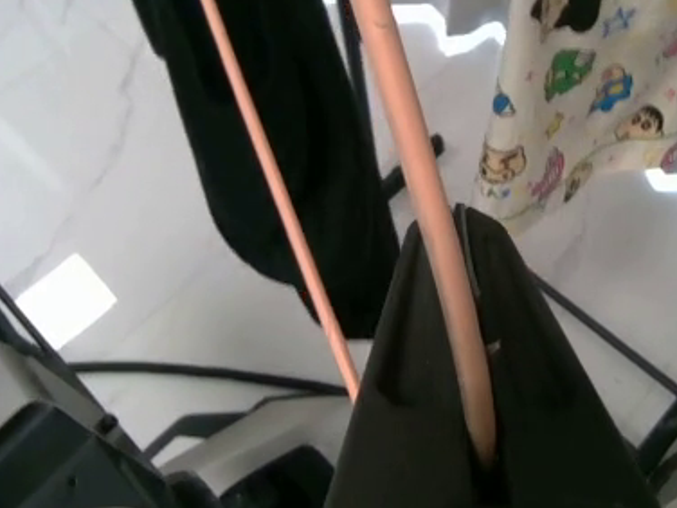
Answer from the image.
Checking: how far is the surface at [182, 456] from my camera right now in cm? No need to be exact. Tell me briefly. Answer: Around 87 cm.
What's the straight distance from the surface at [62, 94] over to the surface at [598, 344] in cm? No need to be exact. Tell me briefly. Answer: It's about 130 cm.
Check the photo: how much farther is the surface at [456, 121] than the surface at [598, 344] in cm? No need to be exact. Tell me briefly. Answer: Depth difference is 24 cm.
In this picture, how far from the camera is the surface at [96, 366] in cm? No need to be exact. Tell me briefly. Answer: Estimated at 121 cm.
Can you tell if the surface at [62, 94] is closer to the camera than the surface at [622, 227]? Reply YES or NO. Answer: NO
